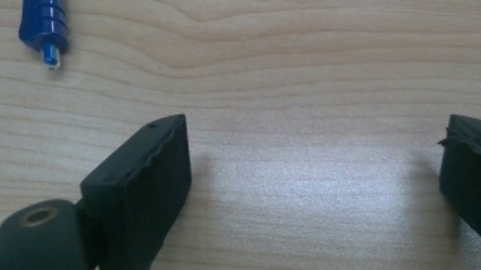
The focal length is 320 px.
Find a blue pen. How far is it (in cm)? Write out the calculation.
Pixel: (42, 28)
Endpoints: (23, 3), (63, 3)
Apparent size = 63 - 23 = 40 px
Real size: about 1.6 cm
Distance from the camera = focal length * real size / apparent size = 320 * 1.6 / 40 = 12.8 cm
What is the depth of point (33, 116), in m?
0.12
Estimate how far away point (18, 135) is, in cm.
11.1
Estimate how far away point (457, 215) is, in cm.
10.0
